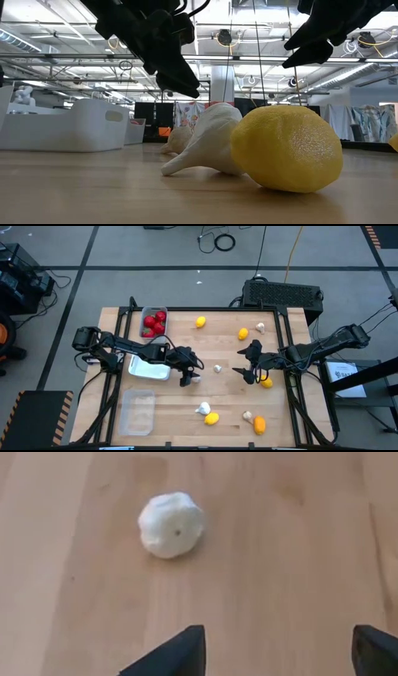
[request] I'm trying to figure out if the spot at pixel 87,523 or the spot at pixel 277,648 is closer to the camera. Which?
[reply] The spot at pixel 277,648
[request] Of the spot at pixel 251,494 and the spot at pixel 183,530, which sits deeper in the scene?
[reply] The spot at pixel 251,494
[request] If you measured straight from the spot at pixel 277,648 to the spot at pixel 251,494 with a ruler, what would you get? Answer in millimetres.
[reply] Roughly 104 mm
[request] quick q: the spot at pixel 295,574 under 500 mm from the cam? Yes or no?
[reply] Yes
[request] Let me know whether the spot at pixel 238,617 is farther from the camera than 100 mm. Yes or no?
[reply] Yes
[request] Estimate the camera's range to the spot at pixel 191,512. Answer in millimetres.
[reply] Roughly 211 mm
